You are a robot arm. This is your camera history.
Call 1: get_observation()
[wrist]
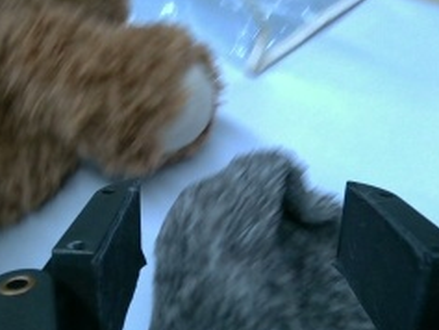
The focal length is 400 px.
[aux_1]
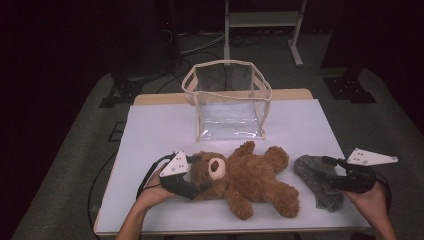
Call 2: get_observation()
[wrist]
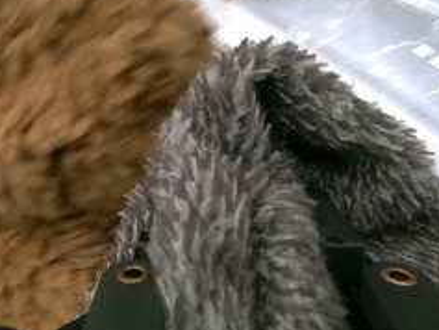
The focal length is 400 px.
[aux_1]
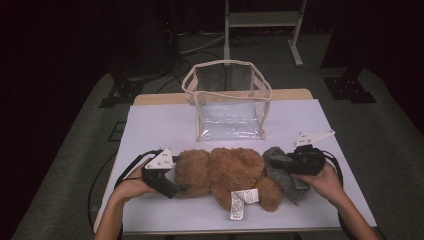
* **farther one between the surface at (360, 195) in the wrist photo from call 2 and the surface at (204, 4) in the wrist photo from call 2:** surface at (204, 4) in the wrist photo from call 2
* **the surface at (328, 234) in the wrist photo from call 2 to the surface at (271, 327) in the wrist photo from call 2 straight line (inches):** 1
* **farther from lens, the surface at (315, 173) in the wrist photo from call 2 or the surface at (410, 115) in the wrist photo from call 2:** surface at (410, 115) in the wrist photo from call 2
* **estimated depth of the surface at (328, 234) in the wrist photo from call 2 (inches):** 3
